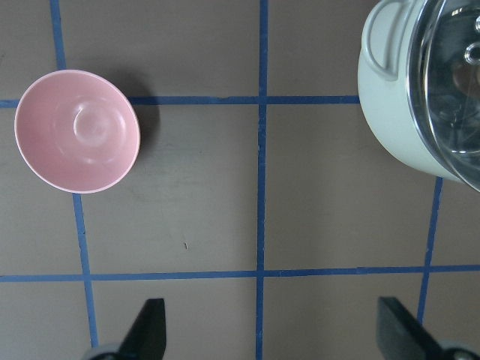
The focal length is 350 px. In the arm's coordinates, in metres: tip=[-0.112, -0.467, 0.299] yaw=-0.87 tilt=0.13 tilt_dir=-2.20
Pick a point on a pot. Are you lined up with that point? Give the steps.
Pot: at (418, 63)
Spot straight below the gripper: (244, 173)
Offset right in the picture ≈ 0.148 m
Offset up in the picture ≈ 0.124 m
Picture right, in the arm's axes = (cos(yaw), sin(yaw)) = (cos(-0.87), sin(-0.87)) = (0.645, -0.764)
Picture up, in the arm's axes = (-sin(yaw), cos(yaw)) = (0.764, 0.645)
Move = offset right · picture right + offset up · picture up = 0.148 · (0.645, -0.764) + 0.124 · (0.764, 0.645) = (0.190, -0.033) m
New position = tip + move = (-0.112, -0.467) + (0.190, -0.033) = (0.078, -0.500) m
Length of the move = √(0.190² + (-0.033)²) = 0.193 m
Lined up (within 0.02 m)? 0.193 ≥ 0.02, so no
